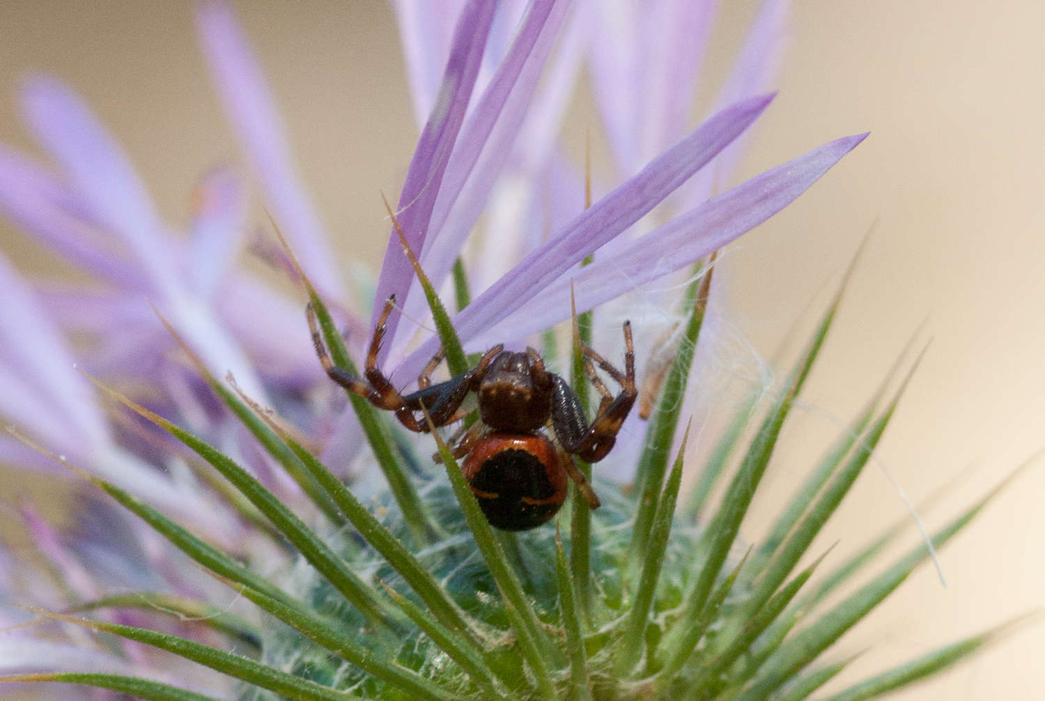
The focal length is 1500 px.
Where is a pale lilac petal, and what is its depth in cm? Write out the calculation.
Position in the image: (674, 244)
Opposite edges: (470, 344), (865, 134)
Span in the image = √((865 − 470)² + (344 − 134)²) = 447 px
Real span ≈ 1.4 cm
Distance from the camera = focal length × real span ÷ span in the image = 1500 × 1.4 ÷ 447 = 4.7 cm
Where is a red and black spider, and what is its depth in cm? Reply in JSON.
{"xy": [505, 421], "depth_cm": 5.0}
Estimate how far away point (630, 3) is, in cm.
6.4
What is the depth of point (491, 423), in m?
0.05
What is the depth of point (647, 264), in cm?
4.6
